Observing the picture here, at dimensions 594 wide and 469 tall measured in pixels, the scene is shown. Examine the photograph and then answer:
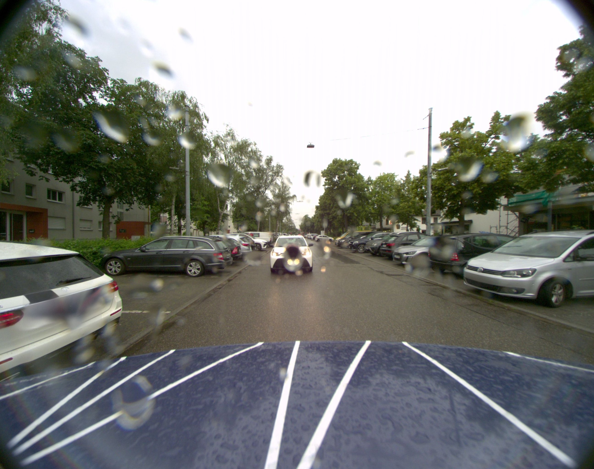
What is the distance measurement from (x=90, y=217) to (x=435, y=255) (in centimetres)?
3478

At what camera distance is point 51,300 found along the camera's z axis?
2.21 metres

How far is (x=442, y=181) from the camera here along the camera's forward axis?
1643cm

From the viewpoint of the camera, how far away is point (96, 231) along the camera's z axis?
85.2 ft

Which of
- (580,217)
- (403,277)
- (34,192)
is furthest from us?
(34,192)

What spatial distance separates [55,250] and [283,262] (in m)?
7.20

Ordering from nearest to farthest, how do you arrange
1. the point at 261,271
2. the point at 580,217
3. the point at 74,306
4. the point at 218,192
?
the point at 74,306 < the point at 261,271 < the point at 580,217 < the point at 218,192

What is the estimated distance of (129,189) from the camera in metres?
19.0

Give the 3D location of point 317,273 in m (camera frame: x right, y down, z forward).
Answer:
(0.82, 1.56, 8.79)

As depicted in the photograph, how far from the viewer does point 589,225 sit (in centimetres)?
1477

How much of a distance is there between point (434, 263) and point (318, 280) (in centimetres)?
439

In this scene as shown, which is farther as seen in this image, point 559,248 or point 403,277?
point 403,277

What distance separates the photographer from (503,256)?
591 centimetres

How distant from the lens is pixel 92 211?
1002 inches

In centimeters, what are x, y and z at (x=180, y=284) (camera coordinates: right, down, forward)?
(-394, 160, 696)

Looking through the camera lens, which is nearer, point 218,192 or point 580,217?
point 580,217

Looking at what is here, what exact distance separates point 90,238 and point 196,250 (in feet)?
90.4

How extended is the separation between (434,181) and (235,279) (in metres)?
18.0

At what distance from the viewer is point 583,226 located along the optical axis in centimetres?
1685

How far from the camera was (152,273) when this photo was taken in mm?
7363

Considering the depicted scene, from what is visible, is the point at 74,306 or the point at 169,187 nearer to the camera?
the point at 74,306

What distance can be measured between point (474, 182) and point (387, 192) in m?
18.4

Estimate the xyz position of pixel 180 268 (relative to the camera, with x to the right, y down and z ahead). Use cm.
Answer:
(-414, 110, 736)
